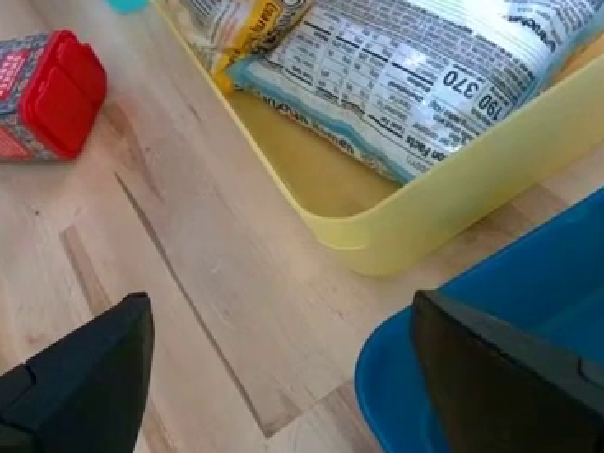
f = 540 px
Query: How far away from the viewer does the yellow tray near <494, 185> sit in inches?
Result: Approx. 7.7 in
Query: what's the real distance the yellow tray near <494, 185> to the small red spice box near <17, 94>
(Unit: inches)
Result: Approx. 9.4 in
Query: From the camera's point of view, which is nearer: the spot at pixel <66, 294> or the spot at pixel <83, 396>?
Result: The spot at pixel <83, 396>
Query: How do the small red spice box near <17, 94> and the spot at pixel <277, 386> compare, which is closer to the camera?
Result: The spot at pixel <277, 386>
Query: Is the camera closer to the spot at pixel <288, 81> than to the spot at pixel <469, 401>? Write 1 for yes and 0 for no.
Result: 0
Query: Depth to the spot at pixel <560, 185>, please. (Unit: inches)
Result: Approx. 8.7 in
